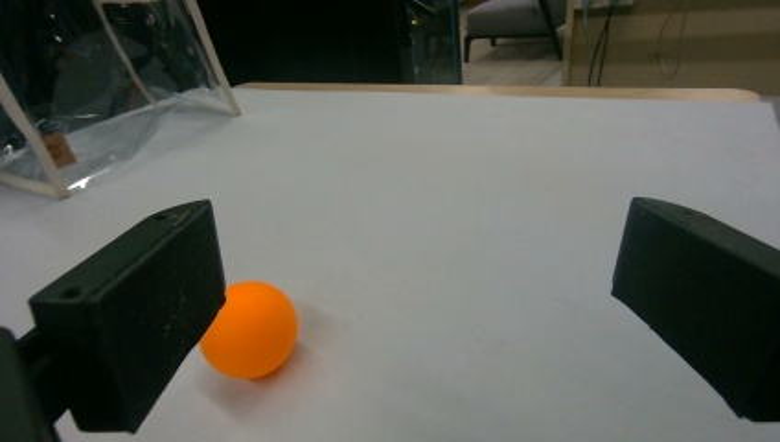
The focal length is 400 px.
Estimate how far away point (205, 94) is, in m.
0.53
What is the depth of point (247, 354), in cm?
15.5
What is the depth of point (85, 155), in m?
0.42
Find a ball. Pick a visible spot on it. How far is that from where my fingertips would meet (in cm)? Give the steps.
Where the fingertips would meet: pixel (421, 244), depth ≈ 11.2 cm
Ball: pixel (251, 328), depth ≈ 15.7 cm
Ahead = object depth - fingertip depth = 15.7 - 11.2 = 4.5 cm
Right of the fingertips ≈ -6.3 cm
Down from the fingertips ≈ 3.6 cm
Total distance = sqrt(ahead^2 + right^2 + down^2) = sqrt(4.5^2 + (-6.3)^2 + 3.6^2) = 8.5 cm
